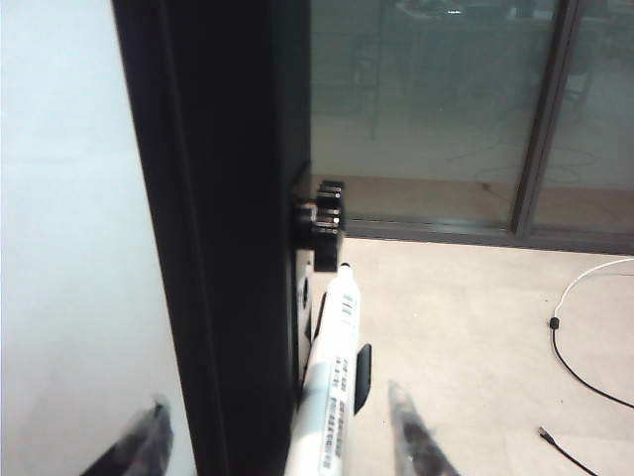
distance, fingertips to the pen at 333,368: 31 millimeters
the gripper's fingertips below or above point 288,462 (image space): above
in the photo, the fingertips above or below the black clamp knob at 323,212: below
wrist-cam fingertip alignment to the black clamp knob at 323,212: 9 millimeters right, then 35 millimeters up
